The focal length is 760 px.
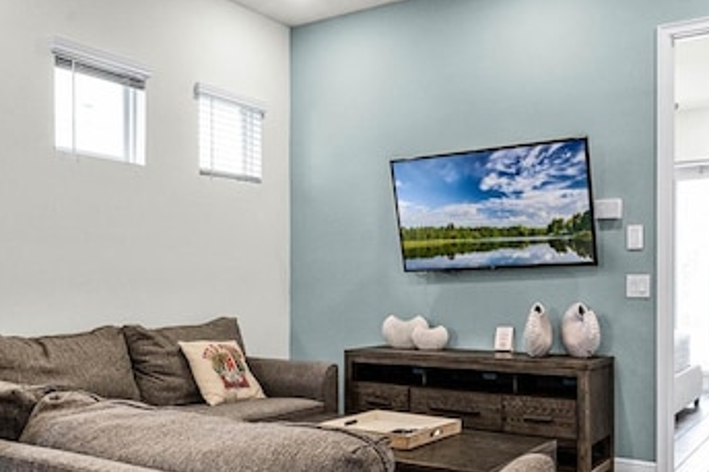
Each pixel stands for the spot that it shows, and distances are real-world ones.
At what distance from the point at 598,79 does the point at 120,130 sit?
8.64ft

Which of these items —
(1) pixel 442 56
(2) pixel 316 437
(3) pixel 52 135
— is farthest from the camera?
(1) pixel 442 56

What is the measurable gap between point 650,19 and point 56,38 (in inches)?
120

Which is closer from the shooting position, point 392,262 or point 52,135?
point 52,135

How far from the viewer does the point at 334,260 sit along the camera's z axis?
5.14 metres

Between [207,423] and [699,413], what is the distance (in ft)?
18.7

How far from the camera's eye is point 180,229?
4.52m

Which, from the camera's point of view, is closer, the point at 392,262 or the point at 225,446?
the point at 225,446

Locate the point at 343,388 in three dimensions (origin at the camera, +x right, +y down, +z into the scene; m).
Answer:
(-0.07, 0.97, 4.75)

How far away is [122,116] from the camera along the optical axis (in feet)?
14.0

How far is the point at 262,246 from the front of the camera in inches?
202

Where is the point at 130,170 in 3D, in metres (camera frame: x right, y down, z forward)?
(-1.23, -0.36, 4.25)

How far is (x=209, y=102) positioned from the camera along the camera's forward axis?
4786 mm

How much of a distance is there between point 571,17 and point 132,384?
307cm

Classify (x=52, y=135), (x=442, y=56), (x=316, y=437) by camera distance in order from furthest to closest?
(x=442, y=56) → (x=52, y=135) → (x=316, y=437)

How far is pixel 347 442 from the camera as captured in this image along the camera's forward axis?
48.0 inches

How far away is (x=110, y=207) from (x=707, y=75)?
16.9 feet

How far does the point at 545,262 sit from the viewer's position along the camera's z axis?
14.0 ft

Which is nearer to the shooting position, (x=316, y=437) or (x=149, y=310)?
(x=316, y=437)

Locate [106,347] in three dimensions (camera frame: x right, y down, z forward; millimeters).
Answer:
(-1229, 556, 3775)

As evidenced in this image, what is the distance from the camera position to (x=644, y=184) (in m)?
3.98

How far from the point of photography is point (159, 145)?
4.43 meters

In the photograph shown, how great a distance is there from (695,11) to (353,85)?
213 cm
